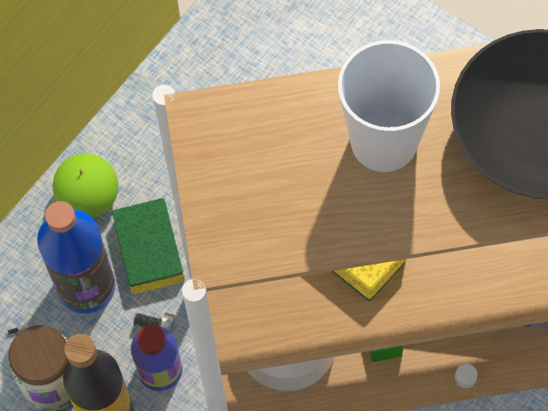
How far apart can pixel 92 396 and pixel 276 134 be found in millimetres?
406

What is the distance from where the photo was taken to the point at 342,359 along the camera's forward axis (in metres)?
1.842

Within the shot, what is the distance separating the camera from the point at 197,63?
6.577ft

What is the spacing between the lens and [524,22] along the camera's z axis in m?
2.740

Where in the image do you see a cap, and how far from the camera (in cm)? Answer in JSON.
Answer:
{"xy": [466, 376], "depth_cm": 181.6}

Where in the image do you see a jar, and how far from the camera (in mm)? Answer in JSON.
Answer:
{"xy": [40, 366], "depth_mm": 1745}

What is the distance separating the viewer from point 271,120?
1439 millimetres

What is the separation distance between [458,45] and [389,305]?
49.9 centimetres

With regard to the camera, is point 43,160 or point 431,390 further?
point 43,160

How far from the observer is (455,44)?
6.581ft

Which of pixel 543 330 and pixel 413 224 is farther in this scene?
pixel 543 330

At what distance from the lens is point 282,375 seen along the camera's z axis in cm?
178.6

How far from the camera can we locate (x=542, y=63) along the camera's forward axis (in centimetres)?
143.6

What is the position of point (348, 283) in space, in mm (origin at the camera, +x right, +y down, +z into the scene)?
(74, 77, 1621)

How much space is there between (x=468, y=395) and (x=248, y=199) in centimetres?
52.2

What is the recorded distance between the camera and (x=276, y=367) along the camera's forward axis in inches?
70.45

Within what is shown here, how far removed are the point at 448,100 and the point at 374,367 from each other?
482 millimetres

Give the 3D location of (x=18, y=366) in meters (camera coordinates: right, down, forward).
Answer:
(-0.272, 0.171, 1.746)

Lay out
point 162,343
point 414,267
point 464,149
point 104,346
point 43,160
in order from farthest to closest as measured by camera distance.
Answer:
point 43,160 > point 104,346 > point 162,343 > point 414,267 > point 464,149
